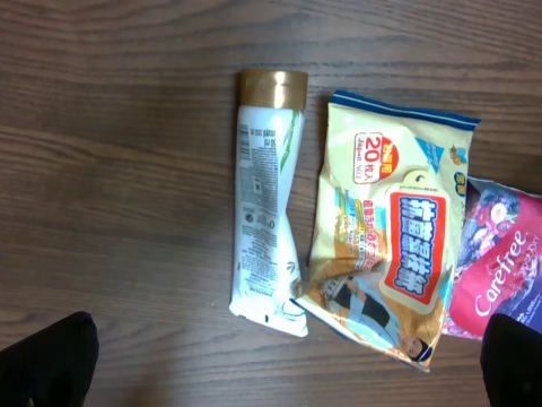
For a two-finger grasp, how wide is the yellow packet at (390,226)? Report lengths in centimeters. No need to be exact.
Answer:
approx. 11 cm
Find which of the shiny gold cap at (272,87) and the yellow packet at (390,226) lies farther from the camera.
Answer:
the yellow packet
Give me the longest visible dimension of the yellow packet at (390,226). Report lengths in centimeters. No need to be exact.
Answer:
approx. 19 cm
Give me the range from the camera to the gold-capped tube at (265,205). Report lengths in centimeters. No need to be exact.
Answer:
approx. 27 cm
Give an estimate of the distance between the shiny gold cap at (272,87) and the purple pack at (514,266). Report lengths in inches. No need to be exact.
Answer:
approx. 9 in
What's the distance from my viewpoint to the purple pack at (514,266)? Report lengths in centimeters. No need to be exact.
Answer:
approx. 29 cm
